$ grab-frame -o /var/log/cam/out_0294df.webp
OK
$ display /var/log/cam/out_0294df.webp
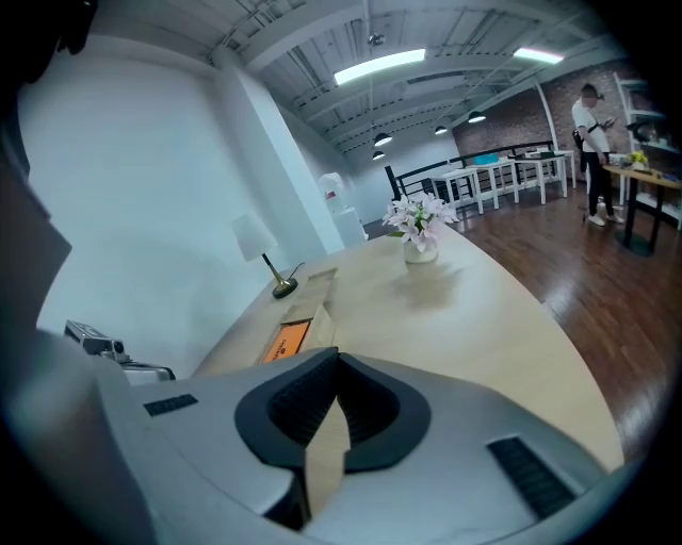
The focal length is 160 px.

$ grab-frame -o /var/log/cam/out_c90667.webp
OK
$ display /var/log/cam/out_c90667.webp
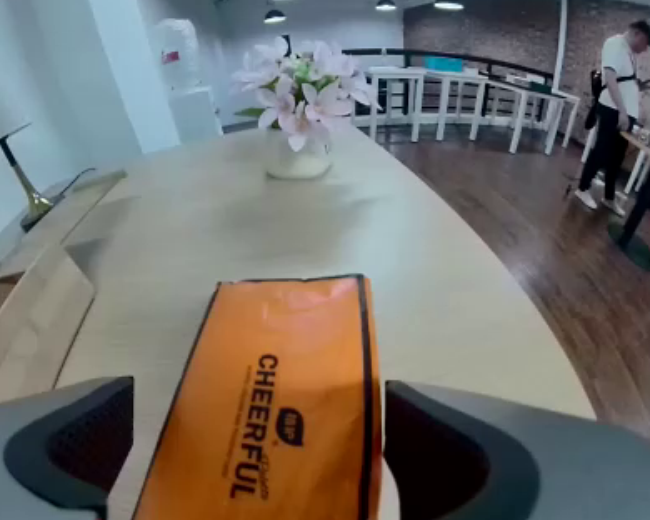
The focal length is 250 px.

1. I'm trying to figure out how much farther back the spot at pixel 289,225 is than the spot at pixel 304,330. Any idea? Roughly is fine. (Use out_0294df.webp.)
92 cm.
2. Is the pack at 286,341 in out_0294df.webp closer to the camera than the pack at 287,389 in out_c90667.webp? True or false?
False.
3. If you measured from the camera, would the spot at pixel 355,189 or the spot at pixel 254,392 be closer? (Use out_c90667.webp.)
The spot at pixel 254,392.
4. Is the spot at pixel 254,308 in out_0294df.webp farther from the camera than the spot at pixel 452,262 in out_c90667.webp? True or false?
True.
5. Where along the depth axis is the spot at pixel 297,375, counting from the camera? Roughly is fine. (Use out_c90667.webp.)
10 cm.
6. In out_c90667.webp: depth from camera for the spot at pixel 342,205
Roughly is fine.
33 cm.
